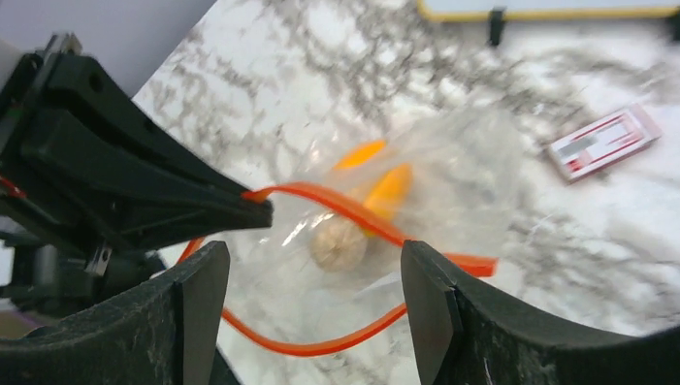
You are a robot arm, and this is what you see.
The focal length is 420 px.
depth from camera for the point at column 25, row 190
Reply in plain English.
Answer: Maybe 0.159 metres.
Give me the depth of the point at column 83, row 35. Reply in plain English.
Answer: It's roughly 0.562 metres from the lens.
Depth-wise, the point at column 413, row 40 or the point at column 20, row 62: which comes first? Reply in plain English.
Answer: The point at column 20, row 62 is closer.
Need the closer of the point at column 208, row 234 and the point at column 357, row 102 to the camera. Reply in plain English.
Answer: The point at column 208, row 234 is closest.
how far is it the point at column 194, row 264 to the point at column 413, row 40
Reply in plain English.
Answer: Just about 0.415 metres.
